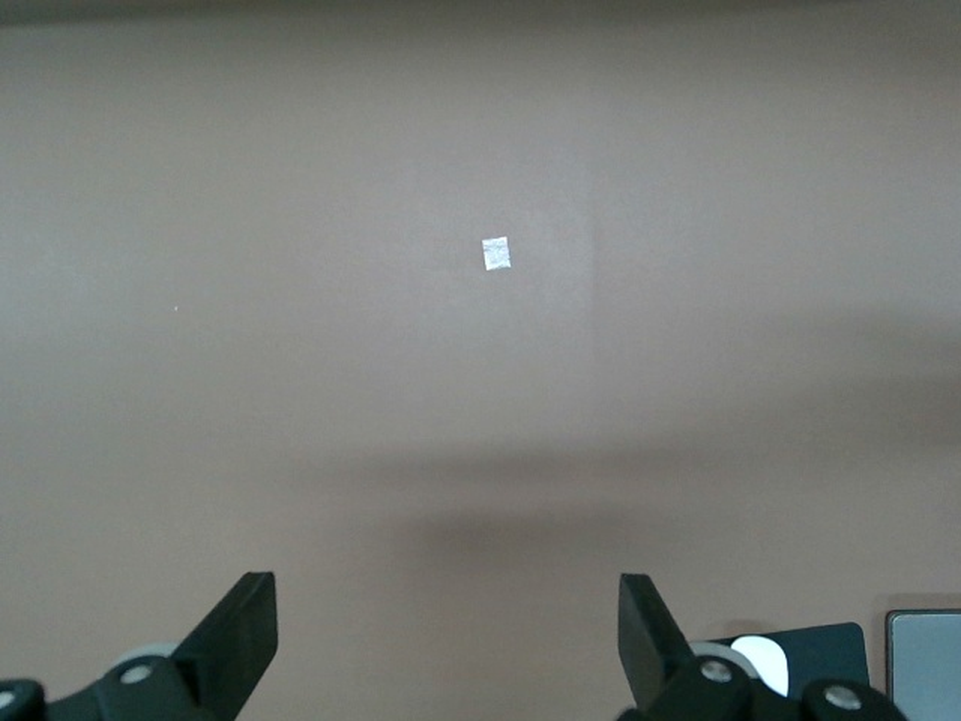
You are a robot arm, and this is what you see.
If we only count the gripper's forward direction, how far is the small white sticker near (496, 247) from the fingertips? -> 16.2 inches
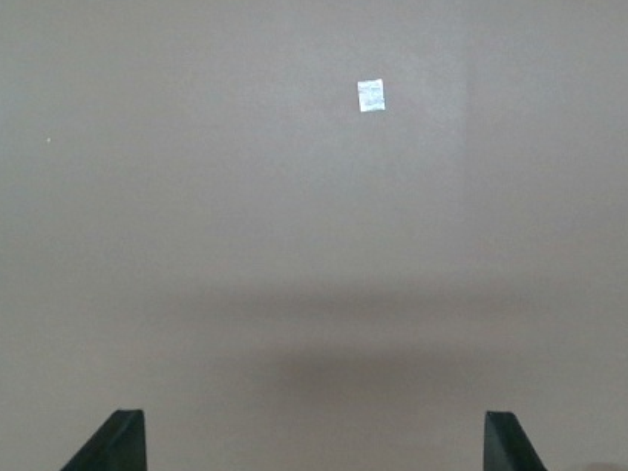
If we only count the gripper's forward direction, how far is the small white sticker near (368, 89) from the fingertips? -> 16.2 inches
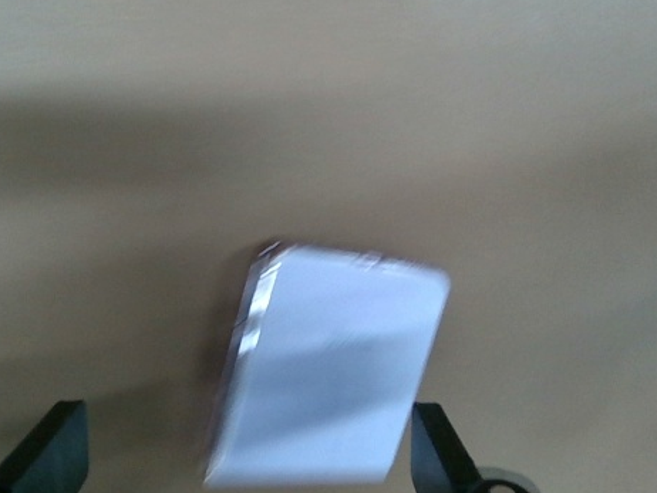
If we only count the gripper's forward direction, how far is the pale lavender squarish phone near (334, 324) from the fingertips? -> 1.6 inches
